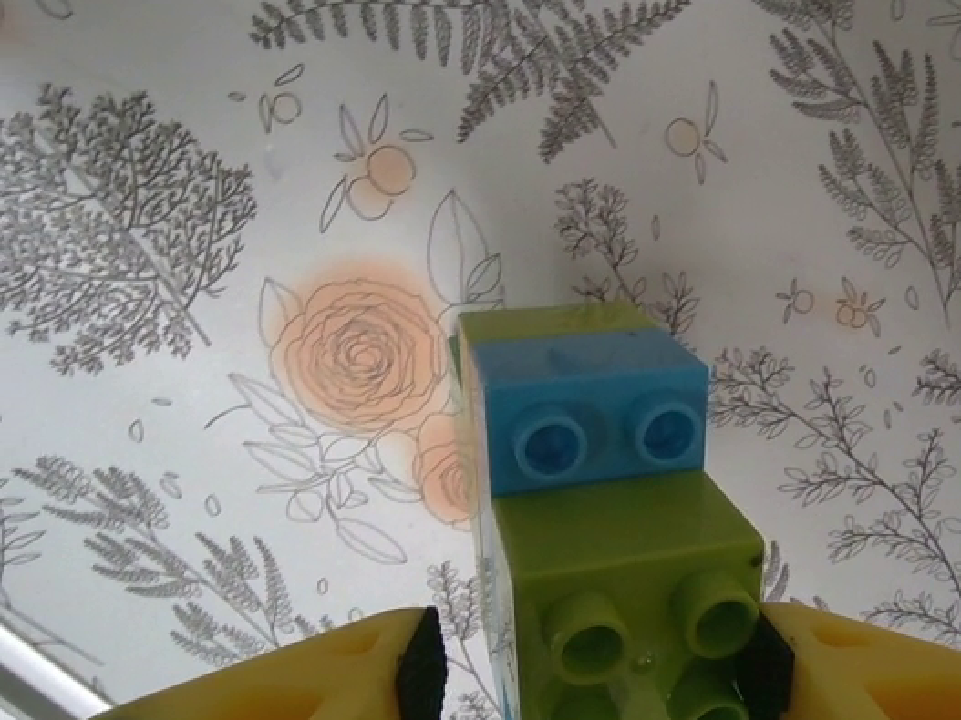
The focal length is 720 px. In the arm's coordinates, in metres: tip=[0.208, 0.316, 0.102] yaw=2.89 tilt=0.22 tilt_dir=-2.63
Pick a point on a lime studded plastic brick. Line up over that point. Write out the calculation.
Lime studded plastic brick: pixel (635, 576)
Spot straight below the gripper: (594, 638)
Gap right in the image: about 0.004 m
Gap up in the image: about 0.013 m
Image right, in the arm's axes = (cos(yaw), sin(yaw)) = (cos(2.89), sin(2.89)) = (-0.969, 0.249)
Image up, in the arm's axes = (-sin(yaw), cos(yaw)) = (-0.249, -0.969)
Move = gap right * image right + gap up * image up = 0.004 * (-0.969, 0.249) + 0.013 * (-0.249, -0.969) = (-0.007, -0.012) m
Goal = tip + move = (0.208, 0.316) + (-0.007, -0.012) = (0.201, 0.304) m
Length of the move = sqrt((-0.007)^2 + (-0.012)^2) = 0.014 m
Lined up before moving (within 0.02 m)? 0.014 < 0.02, so yes
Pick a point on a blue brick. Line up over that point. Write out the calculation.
Blue brick: pixel (606, 405)
Spot straight below the gripper: (594, 638)
Gap right in the image: about 0.004 m
Gap up in the image: about 0.028 m
Image right, in the arm's axes = (cos(yaw), sin(yaw)) = (cos(2.89), sin(2.89)) = (-0.969, 0.249)
Image up, in the arm's axes = (-sin(yaw), cos(yaw)) = (-0.249, -0.969)
Move = gap right * image right + gap up * image up = 0.004 * (-0.969, 0.249) + 0.028 * (-0.249, -0.969) = (-0.011, -0.026) m
Goal = tip + move = (0.208, 0.316) + (-0.011, -0.026) = (0.197, 0.290) m
Length of the move = sqrt((-0.011)^2 + (-0.026)^2) = 0.028 m
Lined up before moving (within 0.02 m)? 0.028 >= 0.02, so no
